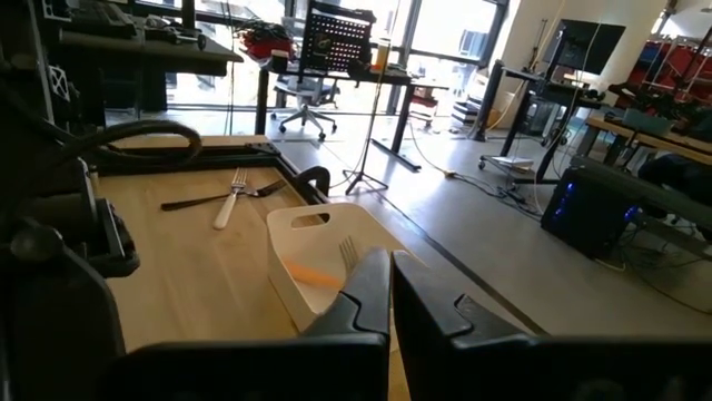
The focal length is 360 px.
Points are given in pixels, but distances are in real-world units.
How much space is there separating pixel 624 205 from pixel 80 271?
2890 millimetres

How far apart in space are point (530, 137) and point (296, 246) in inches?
201.40

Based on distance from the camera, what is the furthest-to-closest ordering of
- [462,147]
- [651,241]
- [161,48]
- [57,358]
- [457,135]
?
[457,135]
[462,147]
[651,241]
[161,48]
[57,358]

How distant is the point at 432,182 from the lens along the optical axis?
10.605 feet

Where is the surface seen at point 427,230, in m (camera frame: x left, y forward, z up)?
(-0.444, 2.461, -0.201)

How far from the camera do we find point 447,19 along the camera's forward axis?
469.8 centimetres

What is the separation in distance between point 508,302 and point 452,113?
148.91 inches

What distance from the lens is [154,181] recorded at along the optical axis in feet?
2.01

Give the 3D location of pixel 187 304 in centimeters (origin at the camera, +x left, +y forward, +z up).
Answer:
(19.4, 39.7, -11.5)

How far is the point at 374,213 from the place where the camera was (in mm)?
2528

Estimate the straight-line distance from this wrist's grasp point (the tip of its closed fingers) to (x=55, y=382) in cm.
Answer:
11.4

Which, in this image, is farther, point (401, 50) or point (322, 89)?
point (401, 50)

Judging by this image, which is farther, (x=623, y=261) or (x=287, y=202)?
(x=623, y=261)

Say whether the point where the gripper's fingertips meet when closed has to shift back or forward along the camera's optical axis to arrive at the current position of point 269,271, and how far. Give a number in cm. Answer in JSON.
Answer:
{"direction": "forward", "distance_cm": 34.4}

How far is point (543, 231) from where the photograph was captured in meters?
2.80

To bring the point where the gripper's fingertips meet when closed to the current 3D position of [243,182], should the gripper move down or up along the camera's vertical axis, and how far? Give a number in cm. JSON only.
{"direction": "up", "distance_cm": 5.2}

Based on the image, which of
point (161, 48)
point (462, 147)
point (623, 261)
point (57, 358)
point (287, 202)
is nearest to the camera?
point (57, 358)

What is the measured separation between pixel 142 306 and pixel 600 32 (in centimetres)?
357.6

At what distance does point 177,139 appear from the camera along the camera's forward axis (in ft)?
2.48

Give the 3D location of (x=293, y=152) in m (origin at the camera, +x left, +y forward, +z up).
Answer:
(0.608, 3.160, 0.424)

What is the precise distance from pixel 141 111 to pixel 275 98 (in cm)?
121.4

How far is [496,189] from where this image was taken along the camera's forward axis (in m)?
3.33

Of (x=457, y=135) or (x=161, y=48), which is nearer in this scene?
(x=161, y=48)

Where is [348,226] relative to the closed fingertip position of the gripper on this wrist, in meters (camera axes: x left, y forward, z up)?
(0.030, 0.398, -0.018)

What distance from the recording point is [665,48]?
151.60 inches

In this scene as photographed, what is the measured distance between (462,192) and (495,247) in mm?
829

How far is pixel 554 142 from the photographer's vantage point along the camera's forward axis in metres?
3.30
